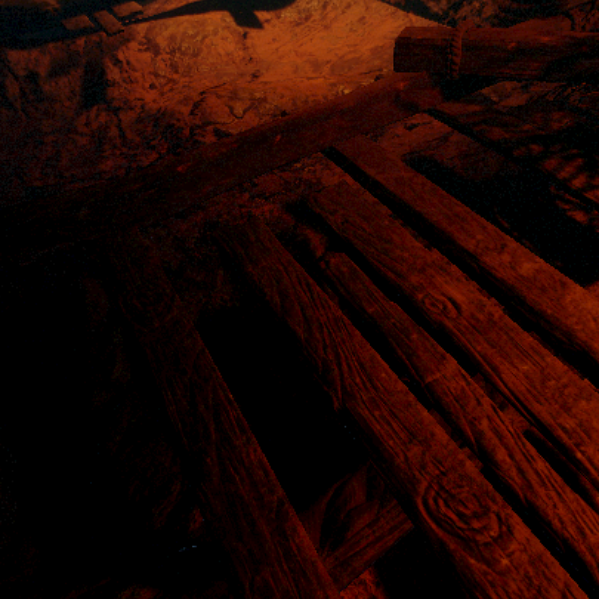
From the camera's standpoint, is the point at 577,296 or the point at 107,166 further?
the point at 107,166

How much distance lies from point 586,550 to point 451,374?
628 mm

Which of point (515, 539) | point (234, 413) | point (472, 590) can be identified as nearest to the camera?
point (472, 590)

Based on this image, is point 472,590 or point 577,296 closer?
point 472,590

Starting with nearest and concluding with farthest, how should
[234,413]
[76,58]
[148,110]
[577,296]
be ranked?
[234,413]
[577,296]
[148,110]
[76,58]

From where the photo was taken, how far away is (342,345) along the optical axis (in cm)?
173

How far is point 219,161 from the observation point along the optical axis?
2.43 metres

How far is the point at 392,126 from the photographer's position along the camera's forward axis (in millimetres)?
3762

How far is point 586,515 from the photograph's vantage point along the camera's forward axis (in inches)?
48.8

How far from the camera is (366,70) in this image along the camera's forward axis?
4.52 metres

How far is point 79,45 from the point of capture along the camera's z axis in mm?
4977

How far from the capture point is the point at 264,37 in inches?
216

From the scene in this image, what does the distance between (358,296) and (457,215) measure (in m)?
0.64

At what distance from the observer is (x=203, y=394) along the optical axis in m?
1.61

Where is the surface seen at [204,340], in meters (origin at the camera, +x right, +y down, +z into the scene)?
(-0.52, 0.24, 2.57)

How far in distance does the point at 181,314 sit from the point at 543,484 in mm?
1390

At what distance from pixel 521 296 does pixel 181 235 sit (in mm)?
2020

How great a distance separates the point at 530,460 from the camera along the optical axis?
1365mm

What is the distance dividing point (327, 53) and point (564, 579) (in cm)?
512

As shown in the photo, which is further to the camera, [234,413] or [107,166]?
[107,166]

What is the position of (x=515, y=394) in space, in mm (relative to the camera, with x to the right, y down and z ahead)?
(698, 318, 1532)

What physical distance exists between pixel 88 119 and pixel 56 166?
686mm

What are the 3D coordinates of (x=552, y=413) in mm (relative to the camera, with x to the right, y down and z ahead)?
(787, 365, 1467)
